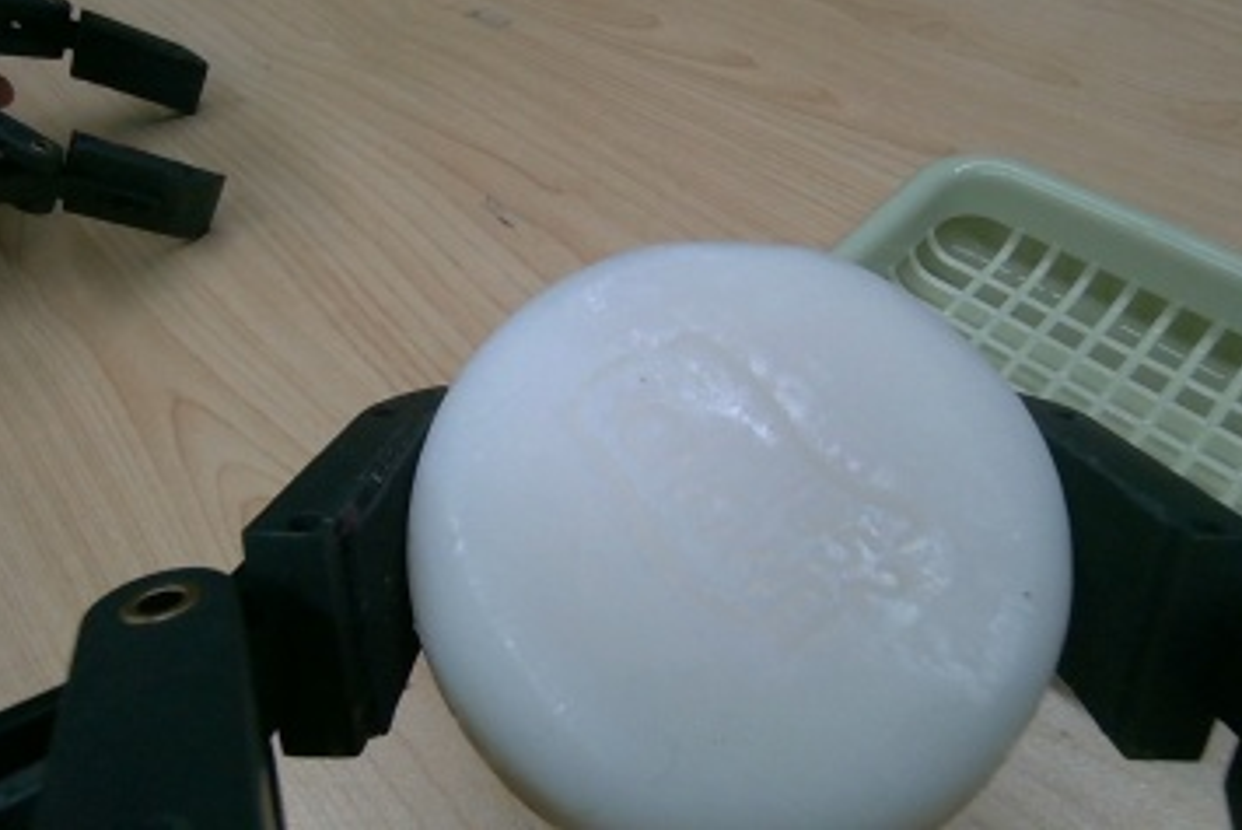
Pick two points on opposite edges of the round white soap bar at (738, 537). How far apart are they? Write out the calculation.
True size ≈ 6.2 cm
Opposite edges: (411, 537), (1065, 537)
Size in the image = 1065 − 411 = 654 px
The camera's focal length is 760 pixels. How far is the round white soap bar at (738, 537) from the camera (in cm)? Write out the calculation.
Distance from the camera = focal length × true size ÷ size in the image = 760 × 6.2 ÷ 654 = 7.2 cm
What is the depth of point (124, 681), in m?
0.06
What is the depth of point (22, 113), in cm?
30.2
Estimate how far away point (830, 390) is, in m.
0.07
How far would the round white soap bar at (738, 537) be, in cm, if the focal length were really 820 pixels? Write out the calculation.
Distance from the camera = focal length × true size ÷ size in the image = 820 × 6.2 ÷ 654 = 7.8 cm
